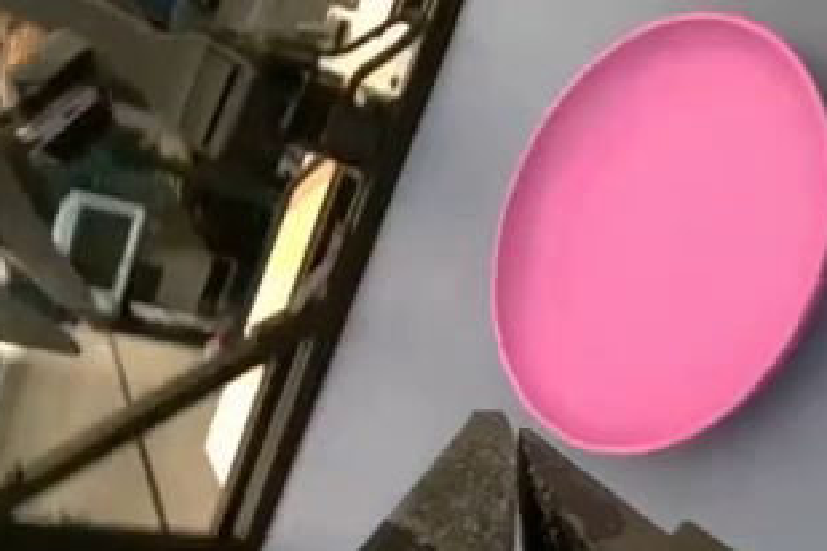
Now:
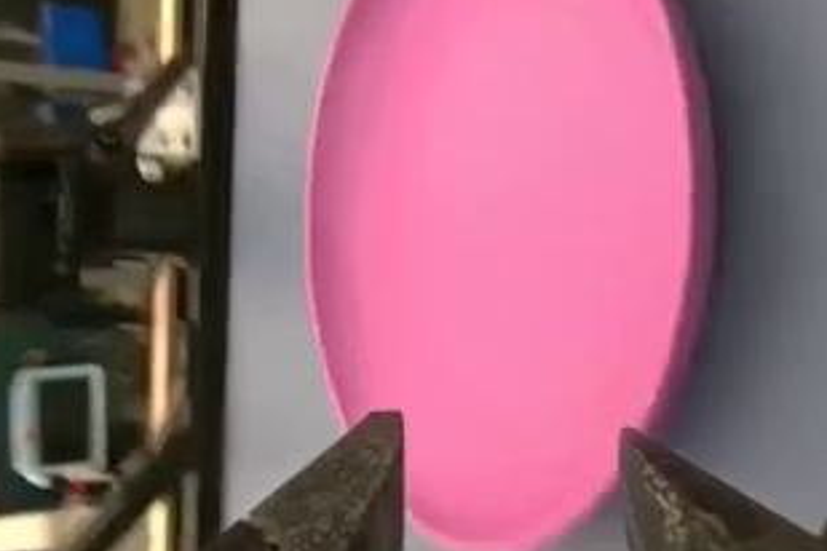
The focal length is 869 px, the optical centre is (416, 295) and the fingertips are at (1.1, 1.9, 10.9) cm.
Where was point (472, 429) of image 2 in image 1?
[606, 370]
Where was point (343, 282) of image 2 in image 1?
[525, 247]
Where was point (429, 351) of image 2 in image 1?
[584, 313]
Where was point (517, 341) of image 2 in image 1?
[660, 325]
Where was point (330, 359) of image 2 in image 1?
[499, 300]
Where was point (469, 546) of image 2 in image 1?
[585, 444]
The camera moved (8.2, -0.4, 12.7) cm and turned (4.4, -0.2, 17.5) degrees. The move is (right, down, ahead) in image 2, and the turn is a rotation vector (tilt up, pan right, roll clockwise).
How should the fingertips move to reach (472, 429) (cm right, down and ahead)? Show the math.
Match in image 1: (606, 370)
Lens distortion: small
Without the rotation = (606, 370) rotated by (-4.4, 0.2, -17.5) degrees = (635, 375)
Disparity in x = 635 − 472 = 163 px
Pixels from centre = 635 − 416 = 219 px
Depth = (focal length × move right − pixels from centre × move ahead) ÷ disparity = (869 × 8.2 − 219 × 12.7) ÷ 163 = (7125.8 − 2781.3) ÷ 163 = 4344.5 ÷ 163 = 26.7 cm
Right of the camera = (x − centre x) × depth ÷ focal length = (472 − 416) × 26.7 ÷ 869 = 1.7 cm
Down from the camera = (y − centre y) × depth ÷ focal length = (429 − 295) × 26.7 ÷ 869 = 4.1 cm
From the fingertips = (right, down, depth) − fingertips = (1.7, 4.1, 26.7) − (1.1, 1.9, 10.9) = (0.6, 2.2, 15.8) cm
Would the fingertips close on that exact spot? no
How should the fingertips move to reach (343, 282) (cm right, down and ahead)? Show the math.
Match in image 1: (525, 247)
Lens distortion: small
Without the rotation = (525, 247) rotated by (-4.4, 0.2, -17.5) degrees = (518, 282)
Disparity in x = 518 − 343 = 175 px
Pixels from centre = 518 − 416 = 102 px
Depth = (focal length × move right − pixels from centre × move ahead) ÷ disparity = (869 × 8.2 − 102 × 12.7) ÷ 175 = (7125.8 − 1295.4) ÷ 175 = 5830.4 ÷ 175 = 33.3 cm
Right of the camera = (x − centre x) × depth ÷ focal length = (343 − 416) × 33.3 ÷ 869 = -2.8 cm
Down from the camera = (y − centre y) × depth ÷ focal length = (282 − 295) × 33.3 ÷ 869 = -0.5 cm
From the fingertips = (right, down, depth) − fingertips = (-2.8, -0.5, 33.3) − (1.1, 1.9, 10.9) = (-3.9, -2.4, 22.4) cm
Would the fingertips close on that exact spot? no
